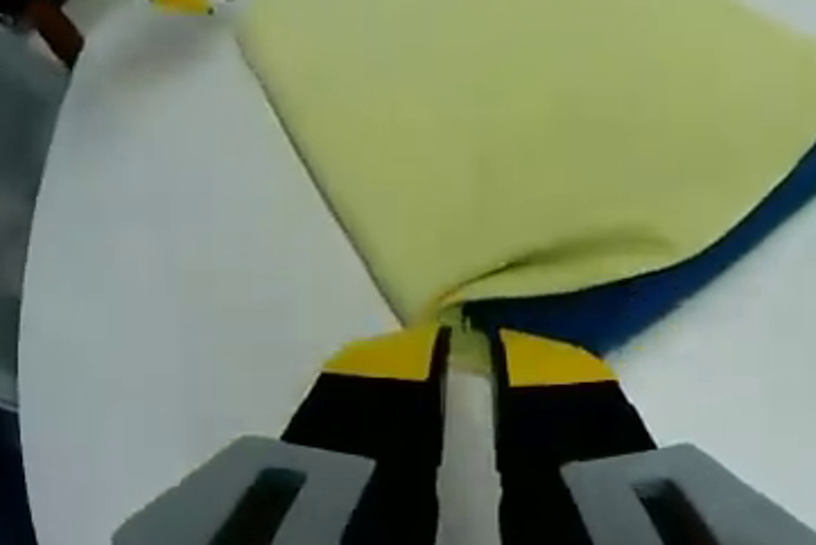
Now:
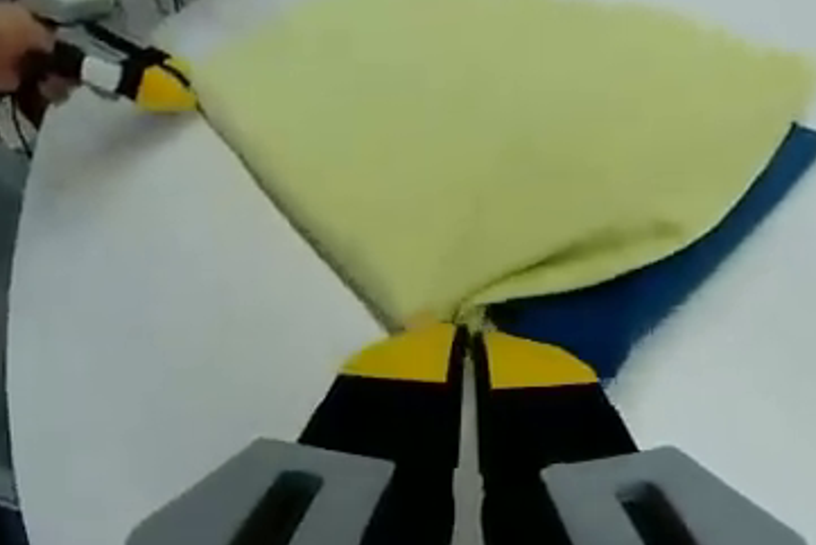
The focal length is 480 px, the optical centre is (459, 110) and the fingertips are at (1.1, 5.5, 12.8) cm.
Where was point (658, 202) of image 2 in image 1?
[672, 203]
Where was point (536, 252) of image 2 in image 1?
[542, 241]
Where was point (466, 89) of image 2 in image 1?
[495, 44]
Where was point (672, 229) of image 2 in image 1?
[672, 240]
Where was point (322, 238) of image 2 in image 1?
[337, 196]
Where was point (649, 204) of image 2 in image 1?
[663, 204]
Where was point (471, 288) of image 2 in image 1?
[470, 274]
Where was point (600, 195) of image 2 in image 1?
[614, 188]
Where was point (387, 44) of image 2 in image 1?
out of view
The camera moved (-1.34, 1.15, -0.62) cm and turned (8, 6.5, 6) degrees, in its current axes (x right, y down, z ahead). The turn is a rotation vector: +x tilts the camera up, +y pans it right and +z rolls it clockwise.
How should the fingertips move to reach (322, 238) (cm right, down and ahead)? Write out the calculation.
Same point in image 1: (337, 196)
Lens distortion: too large to triangulate
Estimated depth ≈ 18.7 cm
Right of the camera ≈ -5.7 cm
Down from the camera ≈ 5.3 cm
Offset = (right, down, depth) - fingertips = (-5.7, 5.3, 18.7) - (1.1, 5.5, 12.8) = (-6.8, -0.2, 5.9) cm
Between the fingers? no
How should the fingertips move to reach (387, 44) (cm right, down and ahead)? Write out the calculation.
Same point in image 1: out of view, so can't triangulate
Estimated depth ≈ 30.7 cm
Right of the camera = (x - centre x) × depth / focal length = (387 - 459) × 30.7 / 480 = -4.6 cm
Down from the camera = (y - centre y) × depth / focal length = (44 - 110) × 30.7 / 480 = -4.2 cm
Offset = (right, down, depth) - fingertips = (-4.6, -4.2, 30.7) - (1.1, 5.5, 12.8) = (-5.7, -9.7, 17.9) cm
Between the fingers? no
